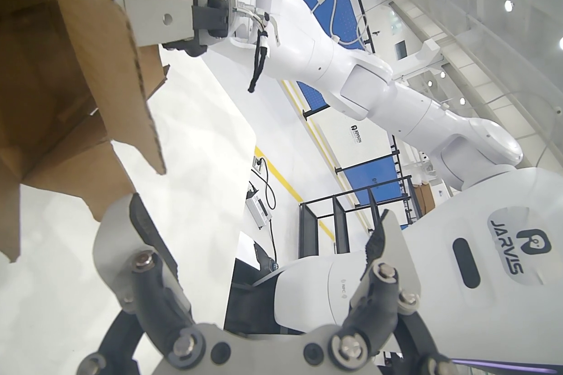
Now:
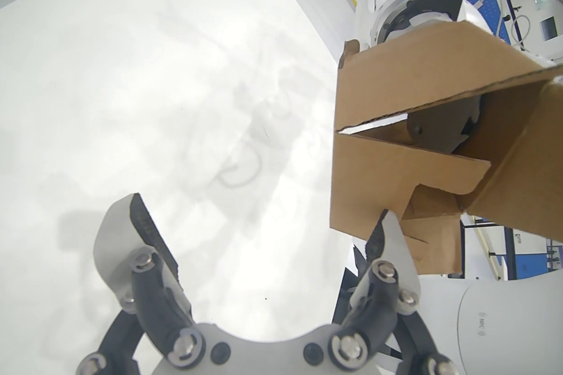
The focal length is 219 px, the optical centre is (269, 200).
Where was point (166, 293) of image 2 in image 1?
on the gripper
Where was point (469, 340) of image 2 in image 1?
[337, 303]
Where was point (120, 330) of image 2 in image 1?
on the gripper
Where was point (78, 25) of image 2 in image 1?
out of view
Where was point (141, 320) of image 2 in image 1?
on the gripper
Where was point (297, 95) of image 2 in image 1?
[166, 98]
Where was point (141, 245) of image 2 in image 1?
on the gripper
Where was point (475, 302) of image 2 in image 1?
[338, 271]
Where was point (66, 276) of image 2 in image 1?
out of view
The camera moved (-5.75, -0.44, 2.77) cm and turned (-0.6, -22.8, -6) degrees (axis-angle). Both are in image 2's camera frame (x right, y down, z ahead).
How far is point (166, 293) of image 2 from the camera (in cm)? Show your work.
Match in image 1: it moves with the camera, so can't triangulate
Depth ≈ 7.4 cm
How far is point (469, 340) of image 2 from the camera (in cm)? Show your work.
Match in image 1: (337, 303)
Lens distortion: too large to triangulate
Depth ≈ 34.4 cm
